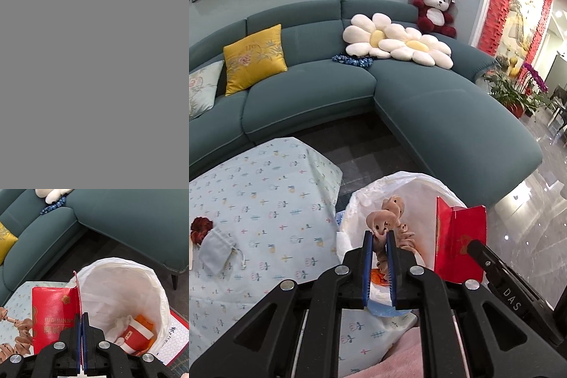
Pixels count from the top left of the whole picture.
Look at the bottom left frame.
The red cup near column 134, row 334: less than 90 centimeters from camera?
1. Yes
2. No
1
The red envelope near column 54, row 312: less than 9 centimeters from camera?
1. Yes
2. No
2
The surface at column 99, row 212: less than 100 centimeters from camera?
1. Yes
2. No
1
